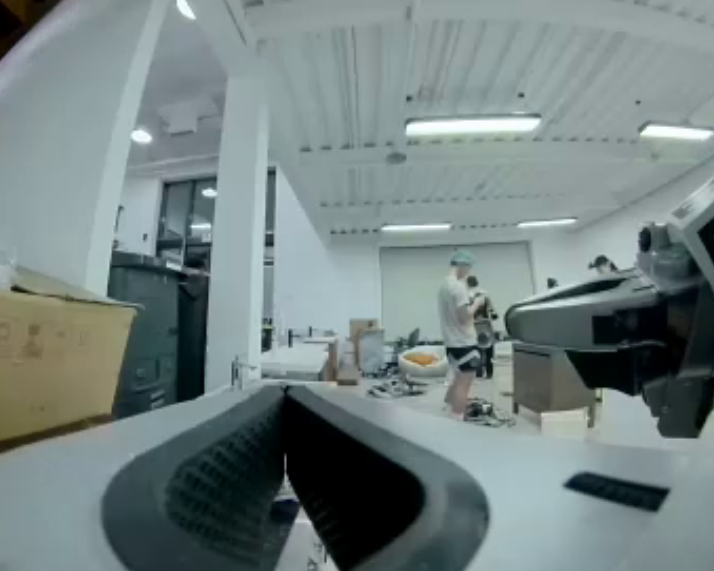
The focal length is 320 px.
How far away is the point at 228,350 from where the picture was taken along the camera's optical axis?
1510 mm

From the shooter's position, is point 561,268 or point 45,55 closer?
point 45,55

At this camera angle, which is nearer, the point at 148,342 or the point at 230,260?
the point at 148,342

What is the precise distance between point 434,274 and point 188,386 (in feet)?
16.046

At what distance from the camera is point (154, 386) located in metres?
1.170

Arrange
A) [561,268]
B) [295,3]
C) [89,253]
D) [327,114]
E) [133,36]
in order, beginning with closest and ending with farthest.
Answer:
[89,253] < [133,36] < [295,3] < [327,114] < [561,268]

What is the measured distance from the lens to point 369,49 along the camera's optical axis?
1926 millimetres

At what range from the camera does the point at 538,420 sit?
2890mm

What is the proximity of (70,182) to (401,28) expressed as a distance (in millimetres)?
2159

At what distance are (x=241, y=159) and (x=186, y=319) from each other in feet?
3.251

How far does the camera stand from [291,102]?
242.1 centimetres

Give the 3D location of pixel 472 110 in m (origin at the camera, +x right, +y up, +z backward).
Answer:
(1.163, 1.589, -2.738)

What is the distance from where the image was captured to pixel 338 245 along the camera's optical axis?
5548 mm

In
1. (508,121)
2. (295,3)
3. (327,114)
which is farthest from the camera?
(327,114)

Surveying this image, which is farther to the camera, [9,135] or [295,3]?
[295,3]

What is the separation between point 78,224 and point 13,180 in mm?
532

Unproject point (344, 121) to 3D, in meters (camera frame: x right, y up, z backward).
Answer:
(-0.070, 1.557, -2.787)

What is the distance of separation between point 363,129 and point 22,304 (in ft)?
10.223

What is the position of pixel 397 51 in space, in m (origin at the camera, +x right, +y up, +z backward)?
(0.372, 1.666, -1.967)

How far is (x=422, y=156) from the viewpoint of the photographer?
344.0 cm

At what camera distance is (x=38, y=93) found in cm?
78.7

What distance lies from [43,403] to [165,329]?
3.036ft

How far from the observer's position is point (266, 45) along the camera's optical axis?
173.3 cm
